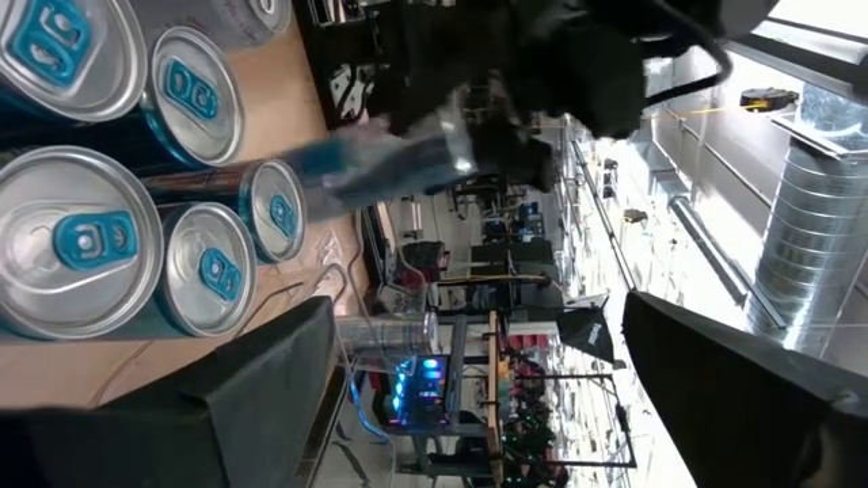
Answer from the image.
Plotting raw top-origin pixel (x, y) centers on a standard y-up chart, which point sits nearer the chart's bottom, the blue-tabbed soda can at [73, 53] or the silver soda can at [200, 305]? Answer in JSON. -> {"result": "the blue-tabbed soda can"}
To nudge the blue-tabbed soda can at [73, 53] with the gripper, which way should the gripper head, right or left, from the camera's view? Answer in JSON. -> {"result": "left"}
